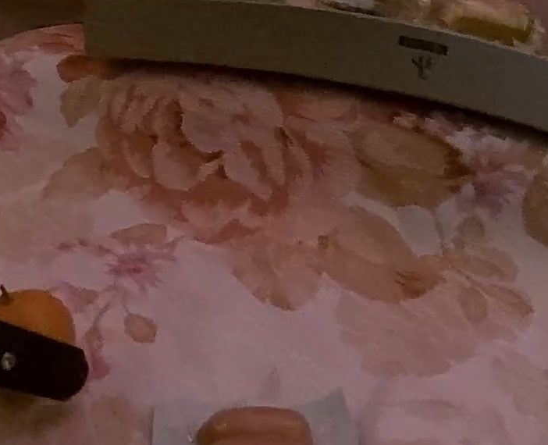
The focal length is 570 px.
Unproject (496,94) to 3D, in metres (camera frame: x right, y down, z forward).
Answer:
(0.109, -0.067, 0.268)

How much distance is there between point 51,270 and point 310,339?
119 mm

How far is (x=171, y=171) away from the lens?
305 mm

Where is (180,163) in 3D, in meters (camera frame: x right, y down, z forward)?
(-0.049, -0.032, 0.306)

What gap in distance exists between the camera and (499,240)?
0.920 ft

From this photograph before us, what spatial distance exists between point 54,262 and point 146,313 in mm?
58

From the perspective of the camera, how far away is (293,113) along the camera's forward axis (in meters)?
0.297

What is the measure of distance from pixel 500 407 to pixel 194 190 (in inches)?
7.17

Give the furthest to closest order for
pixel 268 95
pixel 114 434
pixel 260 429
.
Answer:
pixel 268 95 > pixel 114 434 > pixel 260 429

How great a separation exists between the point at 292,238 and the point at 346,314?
0.178 ft

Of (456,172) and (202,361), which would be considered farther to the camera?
(456,172)

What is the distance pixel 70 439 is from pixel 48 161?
195mm

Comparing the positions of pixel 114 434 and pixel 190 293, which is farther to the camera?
pixel 190 293

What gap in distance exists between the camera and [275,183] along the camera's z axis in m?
0.297

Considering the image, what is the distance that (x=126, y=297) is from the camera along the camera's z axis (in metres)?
0.235

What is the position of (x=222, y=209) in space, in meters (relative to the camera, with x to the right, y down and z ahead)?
(-0.026, -0.007, 0.291)

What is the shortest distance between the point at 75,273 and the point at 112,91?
0.125 meters

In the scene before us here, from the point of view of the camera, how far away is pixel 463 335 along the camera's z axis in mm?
232

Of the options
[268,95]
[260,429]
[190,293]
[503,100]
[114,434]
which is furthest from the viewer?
[268,95]

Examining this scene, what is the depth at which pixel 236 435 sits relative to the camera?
0.466 feet

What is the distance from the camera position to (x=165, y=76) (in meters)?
0.316

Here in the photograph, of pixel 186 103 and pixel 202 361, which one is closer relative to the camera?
pixel 202 361

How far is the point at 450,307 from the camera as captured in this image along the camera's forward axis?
0.809ft
